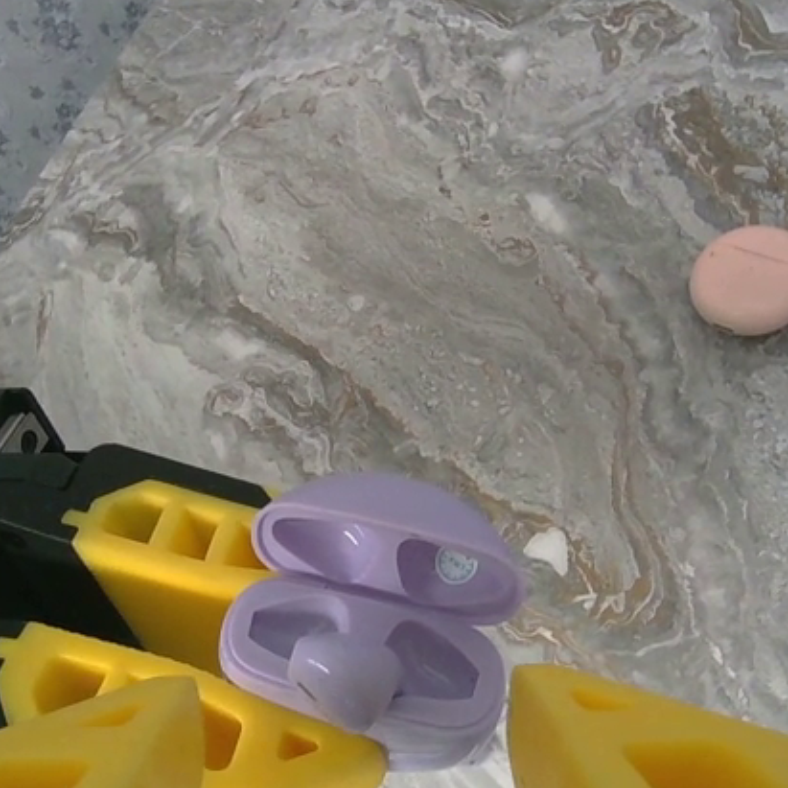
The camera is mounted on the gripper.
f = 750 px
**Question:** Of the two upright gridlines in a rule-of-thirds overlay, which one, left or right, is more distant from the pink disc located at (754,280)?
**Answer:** Left.

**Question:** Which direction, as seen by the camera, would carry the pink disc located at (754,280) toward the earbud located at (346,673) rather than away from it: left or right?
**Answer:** Left.

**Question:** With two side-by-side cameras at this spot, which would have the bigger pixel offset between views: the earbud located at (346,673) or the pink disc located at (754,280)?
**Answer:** The earbud.

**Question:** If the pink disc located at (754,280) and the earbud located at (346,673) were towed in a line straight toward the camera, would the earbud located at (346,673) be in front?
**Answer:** Yes.

